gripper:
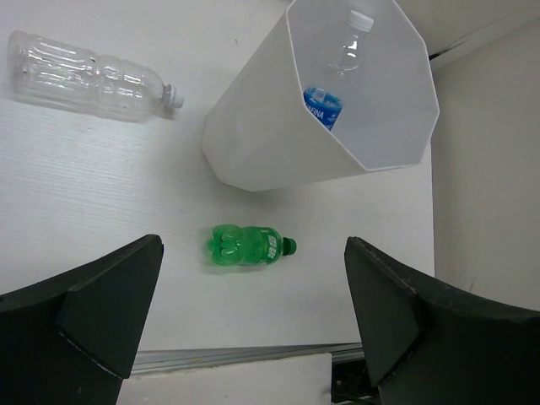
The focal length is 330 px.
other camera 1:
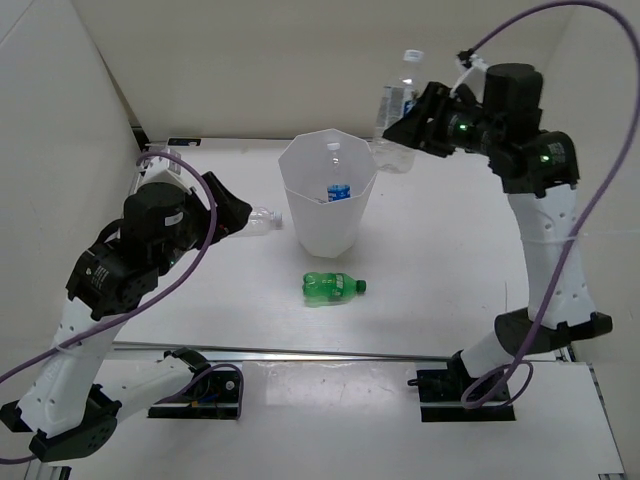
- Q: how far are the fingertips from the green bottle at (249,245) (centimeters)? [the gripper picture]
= 34.6
